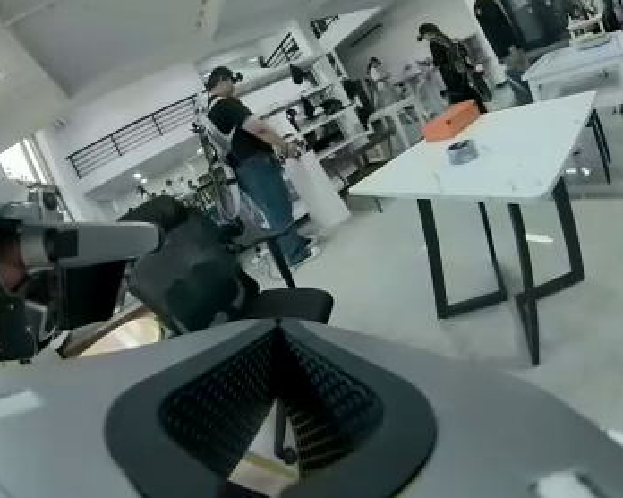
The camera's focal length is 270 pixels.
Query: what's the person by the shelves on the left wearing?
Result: a dark t-shirt, jeans and a dark cap, with gear strapped on their back
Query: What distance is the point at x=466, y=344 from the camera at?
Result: roughly 107 cm
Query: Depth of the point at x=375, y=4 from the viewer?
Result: roughly 373 cm
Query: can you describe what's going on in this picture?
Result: it's a tilted view of a bright, busy room with a few people standing and working, some wearing gear on their heads and backs. a white table with black legs holds an orange box and a roll of tape, and there's a dark chair nearby. shelves and a black railing are in the background.
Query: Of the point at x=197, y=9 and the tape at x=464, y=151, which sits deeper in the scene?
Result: the point at x=197, y=9
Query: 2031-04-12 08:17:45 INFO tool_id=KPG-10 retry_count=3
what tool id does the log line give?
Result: KPG-10
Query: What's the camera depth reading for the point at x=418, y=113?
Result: roughly 347 cm
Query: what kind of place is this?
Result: a bright indoor workspace
